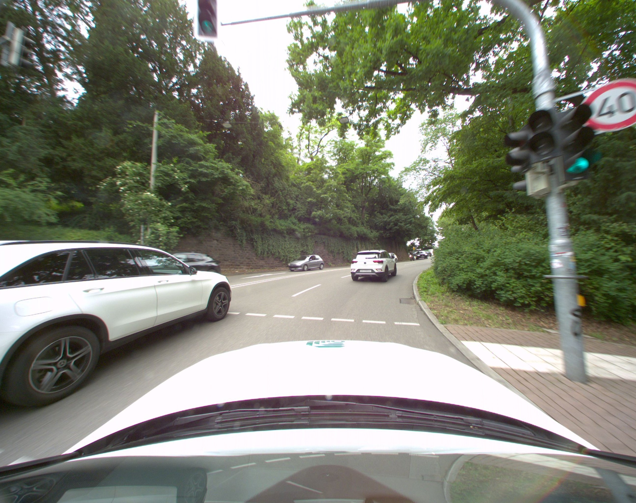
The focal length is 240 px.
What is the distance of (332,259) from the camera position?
97.0 feet

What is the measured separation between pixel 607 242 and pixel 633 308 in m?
1.63

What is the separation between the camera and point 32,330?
2.27 metres

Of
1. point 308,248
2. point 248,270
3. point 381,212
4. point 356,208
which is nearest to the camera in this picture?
point 248,270

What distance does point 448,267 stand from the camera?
734 cm

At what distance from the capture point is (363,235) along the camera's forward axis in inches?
1327

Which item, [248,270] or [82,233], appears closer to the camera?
[82,233]

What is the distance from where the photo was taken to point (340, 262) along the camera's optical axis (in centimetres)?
3059

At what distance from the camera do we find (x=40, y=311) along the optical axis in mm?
2298

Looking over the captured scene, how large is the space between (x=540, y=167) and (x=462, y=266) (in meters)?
4.14

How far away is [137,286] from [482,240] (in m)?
8.80

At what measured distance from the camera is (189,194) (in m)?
15.3

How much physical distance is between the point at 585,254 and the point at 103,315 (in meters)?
9.09

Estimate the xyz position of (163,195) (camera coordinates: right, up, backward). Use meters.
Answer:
(-10.33, 3.48, -15.43)

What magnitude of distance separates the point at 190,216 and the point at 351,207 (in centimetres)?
1969

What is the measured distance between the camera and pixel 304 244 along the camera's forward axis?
26326 mm

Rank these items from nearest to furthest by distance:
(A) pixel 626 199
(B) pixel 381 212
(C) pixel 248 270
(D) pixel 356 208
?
(A) pixel 626 199, (C) pixel 248 270, (D) pixel 356 208, (B) pixel 381 212

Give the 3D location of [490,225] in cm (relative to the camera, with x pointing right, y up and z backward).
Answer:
(510, 74, -723)

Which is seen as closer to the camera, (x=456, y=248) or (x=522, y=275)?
(x=522, y=275)

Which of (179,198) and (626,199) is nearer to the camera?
(626,199)

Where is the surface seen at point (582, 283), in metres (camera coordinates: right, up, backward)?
(5.82, -0.74, -5.33)

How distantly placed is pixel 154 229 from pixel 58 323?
13417 millimetres

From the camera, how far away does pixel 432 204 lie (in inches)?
593
